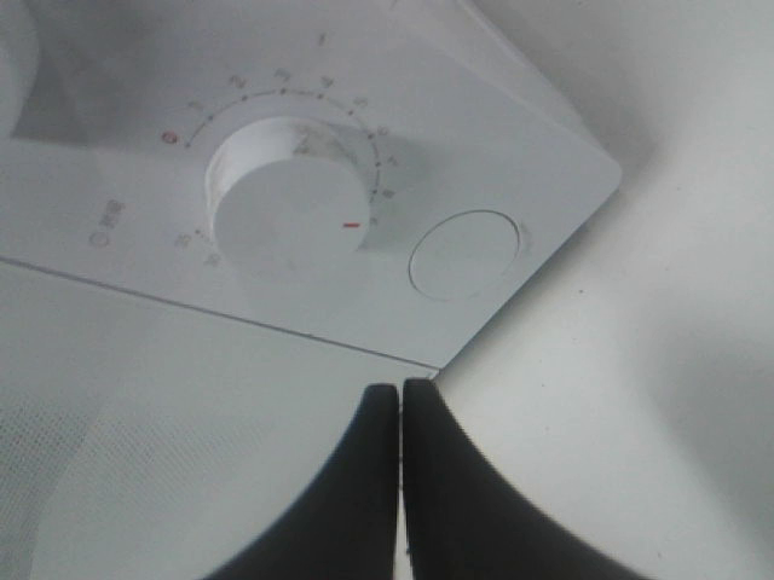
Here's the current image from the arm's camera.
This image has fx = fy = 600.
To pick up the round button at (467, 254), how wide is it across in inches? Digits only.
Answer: 1.4
